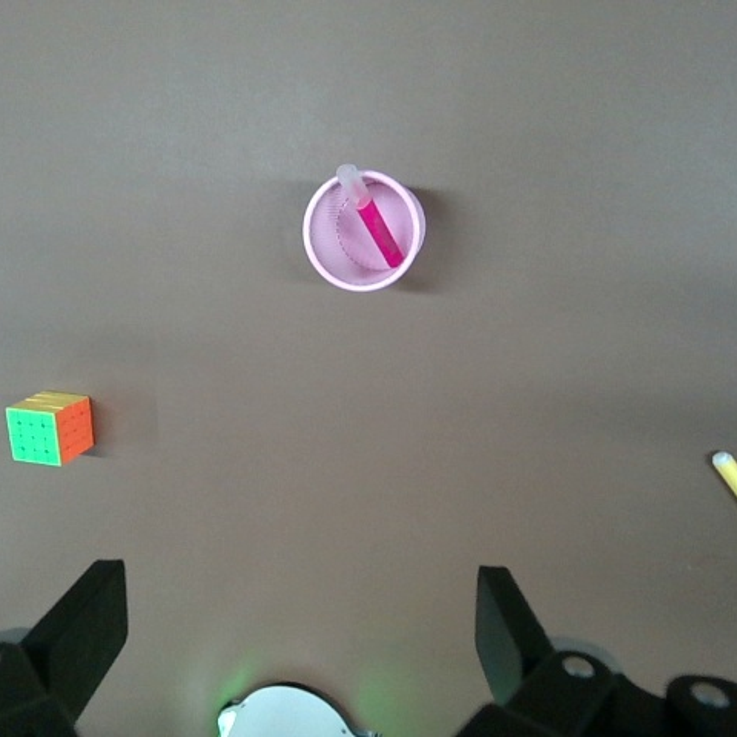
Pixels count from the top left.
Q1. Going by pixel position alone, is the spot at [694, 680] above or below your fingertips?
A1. below

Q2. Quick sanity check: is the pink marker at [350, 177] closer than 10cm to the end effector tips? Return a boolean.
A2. false

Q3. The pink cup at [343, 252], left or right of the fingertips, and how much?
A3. right 1.3cm

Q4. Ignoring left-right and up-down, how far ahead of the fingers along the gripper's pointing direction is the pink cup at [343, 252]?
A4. 39.0cm

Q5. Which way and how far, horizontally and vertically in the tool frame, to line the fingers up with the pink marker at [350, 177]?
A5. right 1.8cm and up 18.0cm

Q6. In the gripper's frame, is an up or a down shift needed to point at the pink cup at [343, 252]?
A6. up

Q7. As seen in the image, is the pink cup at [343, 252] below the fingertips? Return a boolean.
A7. false

